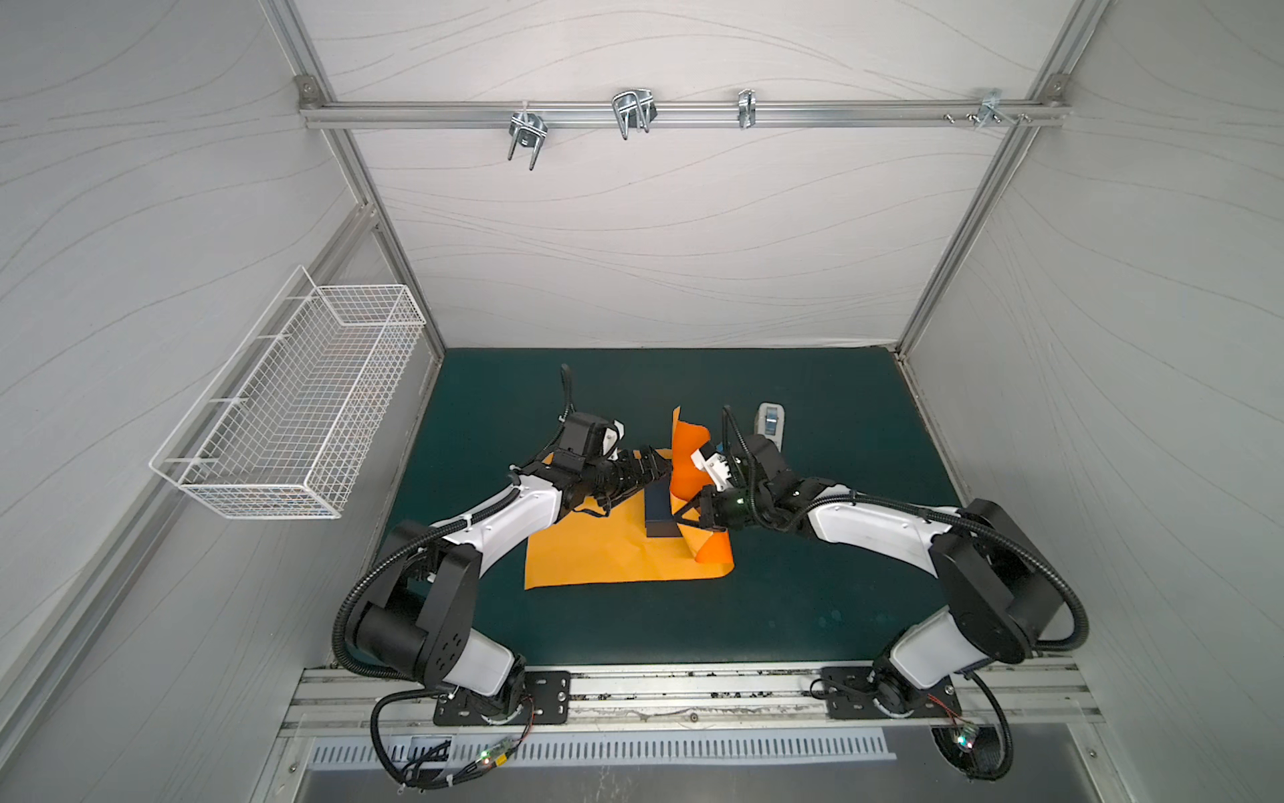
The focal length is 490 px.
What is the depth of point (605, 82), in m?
0.81
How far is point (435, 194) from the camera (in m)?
0.96
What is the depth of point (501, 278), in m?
1.09
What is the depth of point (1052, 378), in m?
0.83
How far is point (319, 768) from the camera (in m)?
0.70
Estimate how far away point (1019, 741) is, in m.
0.72
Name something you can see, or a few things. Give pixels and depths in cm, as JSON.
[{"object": "white vent strip", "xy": [459, 753], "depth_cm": 70.8}, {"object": "aluminium cross rail", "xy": [315, 114], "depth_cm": 79.1}, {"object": "white wire basket", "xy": [283, 429], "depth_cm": 69.3}]
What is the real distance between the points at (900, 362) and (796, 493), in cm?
75.8
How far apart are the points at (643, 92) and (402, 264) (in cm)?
62.4
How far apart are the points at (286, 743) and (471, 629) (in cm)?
51.6
